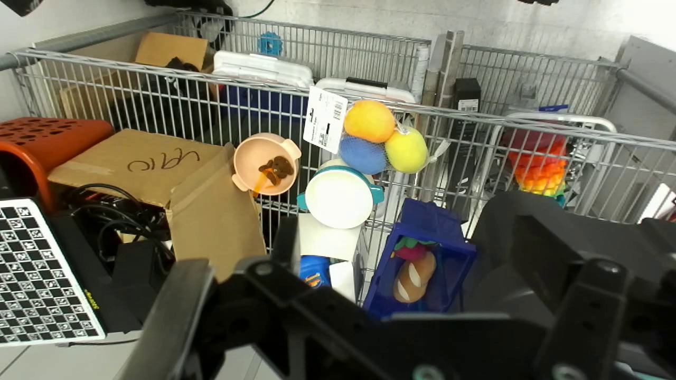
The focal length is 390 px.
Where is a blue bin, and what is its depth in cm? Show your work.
Pixel: (428, 223)
Edges: (383, 251), (461, 284)
Size in the image = √((461 - 383)² + (284 - 251)²) = 85 px
Actual size ≈ 13.4 cm
Distance from the camera = focal length × actual size / size in the image = 390 × 13.4 / 85 = 61.5 cm
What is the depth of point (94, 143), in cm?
74.4
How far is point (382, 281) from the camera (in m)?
0.725
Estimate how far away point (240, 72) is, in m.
1.130
